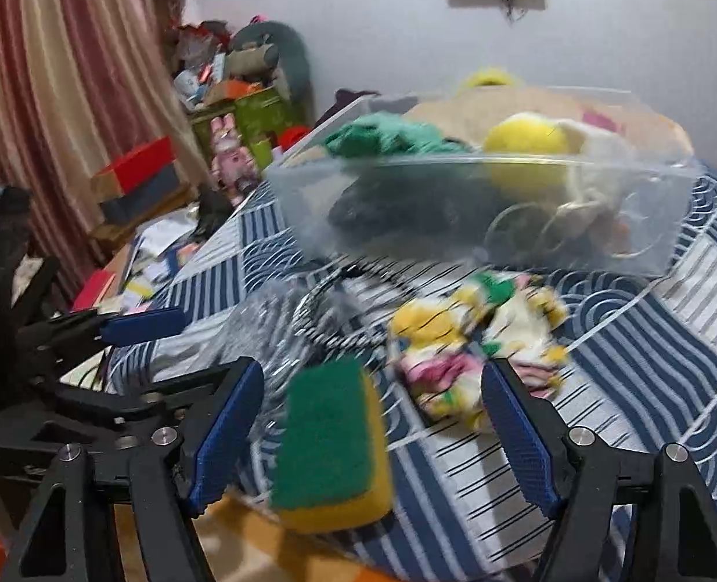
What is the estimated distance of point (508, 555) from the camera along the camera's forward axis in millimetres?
90

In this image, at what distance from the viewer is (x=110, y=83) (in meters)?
1.212

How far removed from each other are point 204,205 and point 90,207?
1028 mm

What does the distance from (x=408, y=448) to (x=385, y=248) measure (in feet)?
0.427

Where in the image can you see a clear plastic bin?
(665, 232)

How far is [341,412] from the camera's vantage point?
0.401 feet

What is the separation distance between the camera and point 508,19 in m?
1.048

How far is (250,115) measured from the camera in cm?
141.6

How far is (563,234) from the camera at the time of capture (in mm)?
167

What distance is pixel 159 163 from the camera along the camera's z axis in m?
0.976

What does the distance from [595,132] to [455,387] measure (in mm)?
152

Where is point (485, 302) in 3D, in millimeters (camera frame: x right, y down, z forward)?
(59, 6, 161)

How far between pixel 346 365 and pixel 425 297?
0.078 metres

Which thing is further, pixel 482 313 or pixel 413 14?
pixel 413 14

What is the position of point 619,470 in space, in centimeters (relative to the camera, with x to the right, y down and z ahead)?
(6.0, 4.3, 5.9)

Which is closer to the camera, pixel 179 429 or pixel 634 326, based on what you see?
pixel 179 429

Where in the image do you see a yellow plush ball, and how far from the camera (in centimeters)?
(526,145), 14.9 centimeters

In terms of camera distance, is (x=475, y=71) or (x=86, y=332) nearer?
(x=86, y=332)

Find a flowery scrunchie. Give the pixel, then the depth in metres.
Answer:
[474,343], 0.146 metres

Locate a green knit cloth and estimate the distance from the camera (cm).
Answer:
(386,137), 17.6 cm

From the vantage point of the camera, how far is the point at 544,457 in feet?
0.219

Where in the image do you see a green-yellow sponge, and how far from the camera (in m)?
(331, 441), 0.113 m
